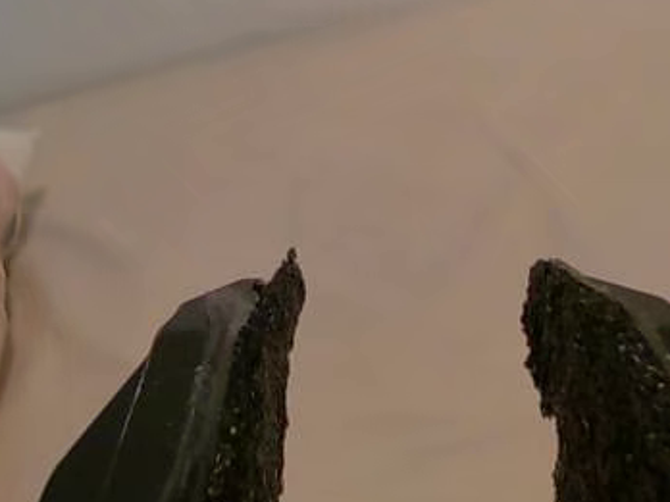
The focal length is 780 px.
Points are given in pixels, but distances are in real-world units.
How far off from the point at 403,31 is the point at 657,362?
2.680 feet

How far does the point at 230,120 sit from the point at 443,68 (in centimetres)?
21.9

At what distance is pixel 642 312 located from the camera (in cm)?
8.1

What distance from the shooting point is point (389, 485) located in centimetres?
42.4

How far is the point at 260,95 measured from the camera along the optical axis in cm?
79.9

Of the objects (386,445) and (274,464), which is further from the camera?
(386,445)

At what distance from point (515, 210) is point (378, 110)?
217 mm

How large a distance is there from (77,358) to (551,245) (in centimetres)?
33.7

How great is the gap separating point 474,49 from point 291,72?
192mm

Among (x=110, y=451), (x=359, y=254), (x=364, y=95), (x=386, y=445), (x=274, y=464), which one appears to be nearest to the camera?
(x=110, y=451)

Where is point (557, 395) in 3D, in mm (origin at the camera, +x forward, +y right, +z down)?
(100, 28, 18)

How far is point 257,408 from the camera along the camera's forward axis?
8.1cm

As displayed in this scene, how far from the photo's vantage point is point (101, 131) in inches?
31.30

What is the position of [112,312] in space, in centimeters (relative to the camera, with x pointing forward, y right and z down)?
(57.1, -16.2, 4.5)

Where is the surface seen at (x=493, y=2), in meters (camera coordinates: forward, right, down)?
(0.863, 0.177, -0.276)

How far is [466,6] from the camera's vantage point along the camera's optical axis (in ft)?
2.846

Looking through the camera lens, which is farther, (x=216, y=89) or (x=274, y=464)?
(x=216, y=89)

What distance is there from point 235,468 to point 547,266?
0.057m

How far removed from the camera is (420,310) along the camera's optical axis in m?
0.517

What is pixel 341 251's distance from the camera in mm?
583

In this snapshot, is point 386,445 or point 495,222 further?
point 495,222

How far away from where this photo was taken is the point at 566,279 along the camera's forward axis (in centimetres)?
9.8

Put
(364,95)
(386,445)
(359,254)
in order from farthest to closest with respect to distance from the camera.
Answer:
(364,95), (359,254), (386,445)
